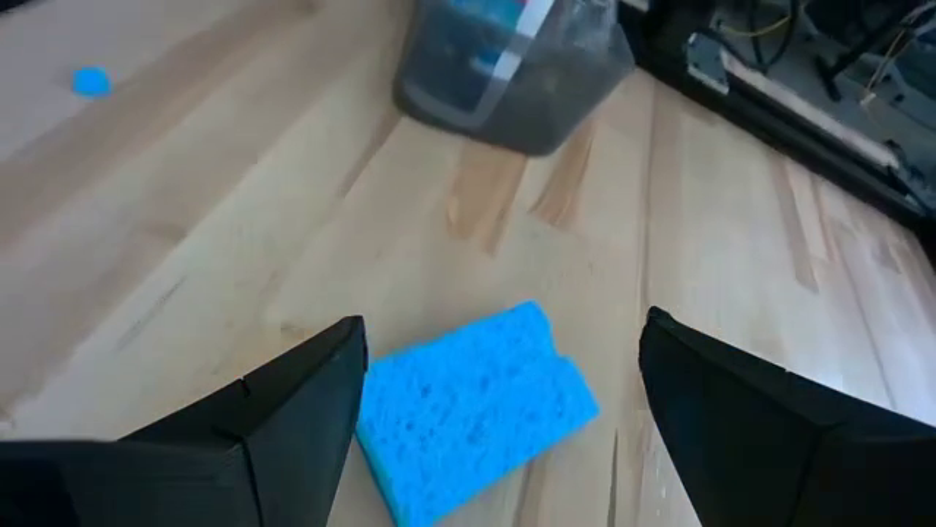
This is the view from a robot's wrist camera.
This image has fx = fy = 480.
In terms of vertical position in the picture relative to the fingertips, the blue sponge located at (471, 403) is further down.
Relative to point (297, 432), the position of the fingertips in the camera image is higher.
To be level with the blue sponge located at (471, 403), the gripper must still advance 7.0 centimetres.
